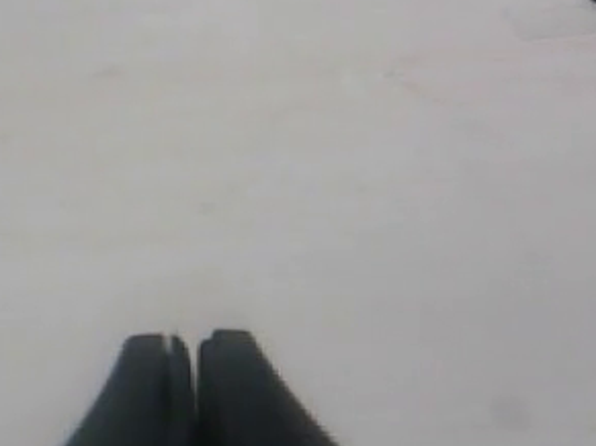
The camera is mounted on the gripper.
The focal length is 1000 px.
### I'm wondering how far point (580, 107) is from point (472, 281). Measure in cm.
15.1 cm

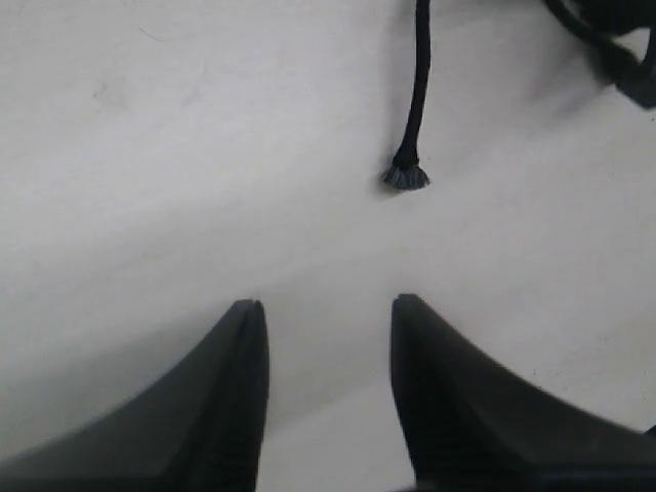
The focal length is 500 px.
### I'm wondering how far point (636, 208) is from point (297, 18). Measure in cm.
24.0 cm

